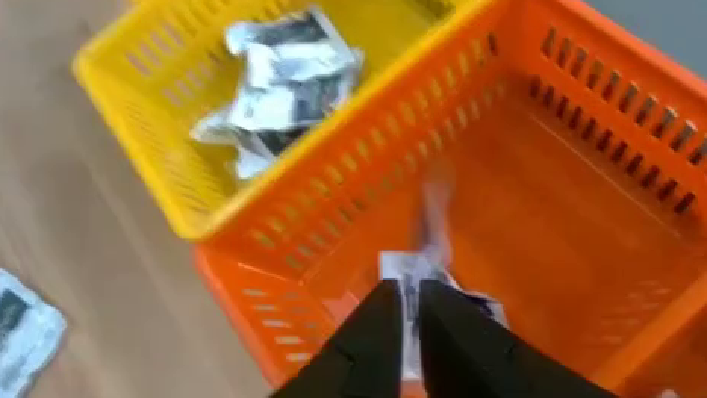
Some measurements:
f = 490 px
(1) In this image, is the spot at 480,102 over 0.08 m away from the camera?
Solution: Yes
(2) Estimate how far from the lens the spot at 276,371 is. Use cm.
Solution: 14.1 cm
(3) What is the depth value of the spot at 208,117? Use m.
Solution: 0.246 m
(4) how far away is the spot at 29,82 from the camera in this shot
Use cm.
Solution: 30.3 cm
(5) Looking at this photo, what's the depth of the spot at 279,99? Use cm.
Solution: 22.1 cm
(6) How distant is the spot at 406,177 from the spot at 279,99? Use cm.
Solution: 6.7 cm
